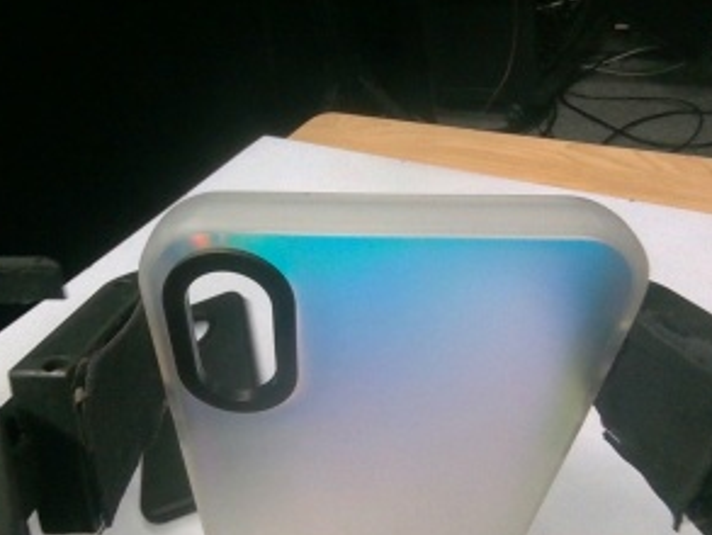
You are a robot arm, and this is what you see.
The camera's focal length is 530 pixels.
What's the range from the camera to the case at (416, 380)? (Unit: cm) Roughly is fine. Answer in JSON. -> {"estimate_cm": 8}
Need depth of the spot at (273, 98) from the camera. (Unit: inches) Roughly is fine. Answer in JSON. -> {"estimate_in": 59}
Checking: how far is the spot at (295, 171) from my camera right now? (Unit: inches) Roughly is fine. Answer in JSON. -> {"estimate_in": 21}
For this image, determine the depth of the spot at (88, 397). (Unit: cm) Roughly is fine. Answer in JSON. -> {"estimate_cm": 6}
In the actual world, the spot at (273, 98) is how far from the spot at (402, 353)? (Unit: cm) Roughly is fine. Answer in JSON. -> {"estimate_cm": 153}
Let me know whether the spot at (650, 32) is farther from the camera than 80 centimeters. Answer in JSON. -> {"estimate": true}
